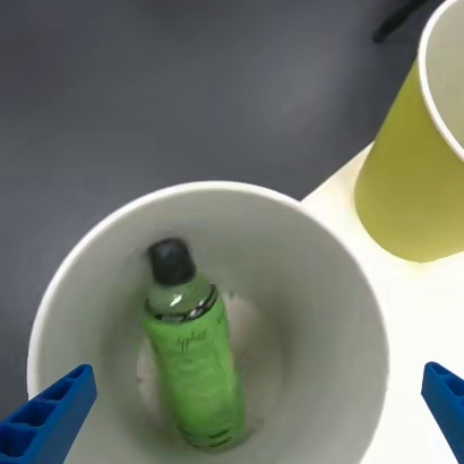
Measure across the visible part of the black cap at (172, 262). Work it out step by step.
Physical size ≈ 3.4 cm
Edge pixels: (167, 238), (177, 284)
Apparent size = √((177 - 167)² + (284 - 238)²) = 47 px
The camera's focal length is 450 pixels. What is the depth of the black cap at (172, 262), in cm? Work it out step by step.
Depth = focal length × physical size / apparent size = 450 × 3.4 / 47 = 32.6 cm
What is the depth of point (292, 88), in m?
1.524
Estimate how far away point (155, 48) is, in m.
1.502
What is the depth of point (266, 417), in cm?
44.5
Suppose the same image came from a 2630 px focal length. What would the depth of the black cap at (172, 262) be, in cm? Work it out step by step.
Depth = focal length × physical size / apparent size = 2630 × 3.4 / 47 = 190.3 cm
